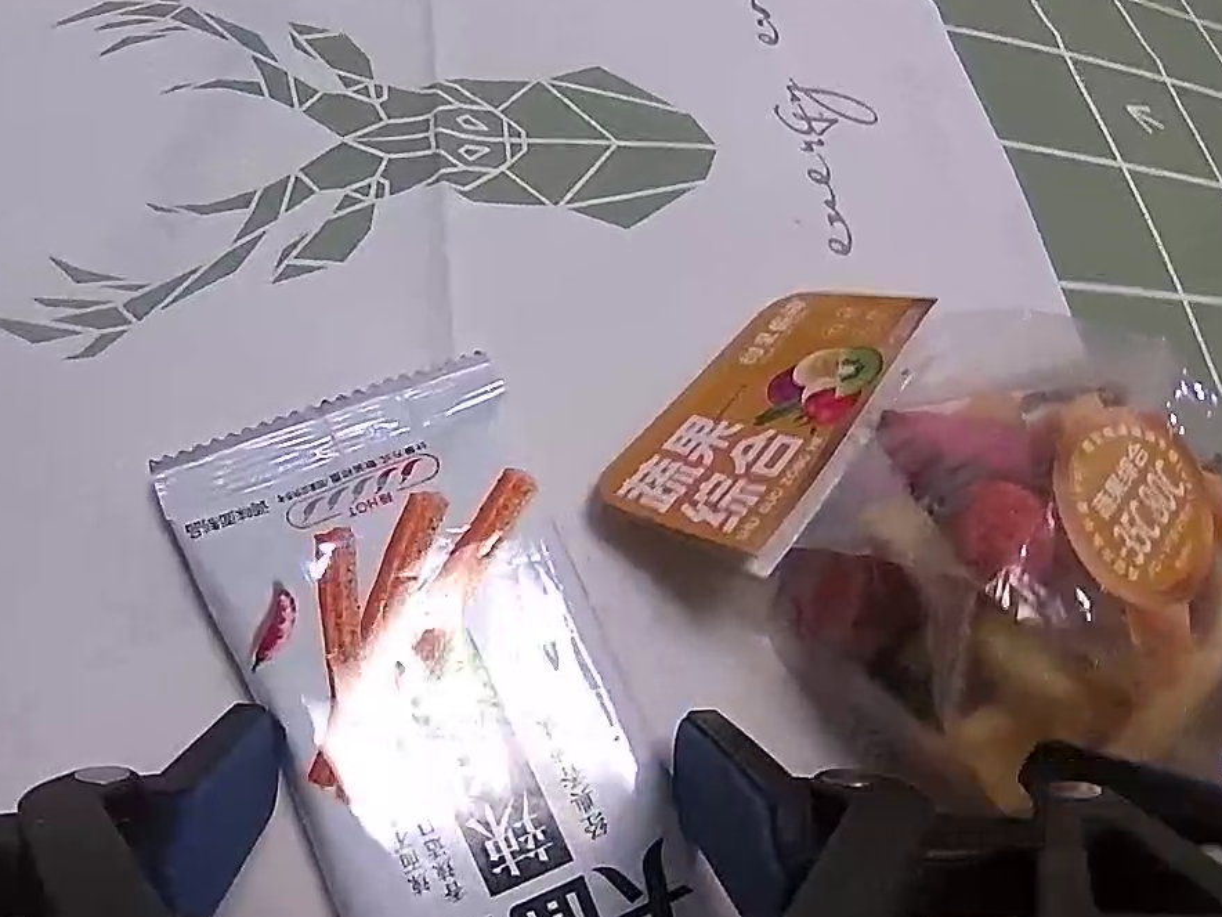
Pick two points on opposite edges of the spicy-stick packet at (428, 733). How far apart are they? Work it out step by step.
Real size ≈ 4.9 cm
Edge pixels: (311, 785), (599, 660)
Size in the image = √((599 - 311)² + (785 - 660)²) = 314 px
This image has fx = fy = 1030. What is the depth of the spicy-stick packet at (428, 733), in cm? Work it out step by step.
Depth = focal length · real size / size in the image = 1030 · 4.9 / 314 = 16.1 cm
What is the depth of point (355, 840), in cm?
14.8
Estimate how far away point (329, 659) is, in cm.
15.9
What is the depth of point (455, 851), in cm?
14.8
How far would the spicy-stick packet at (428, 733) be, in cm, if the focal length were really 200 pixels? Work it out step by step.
Depth = focal length · real size / size in the image = 200 · 4.9 / 314 = 3.1 cm
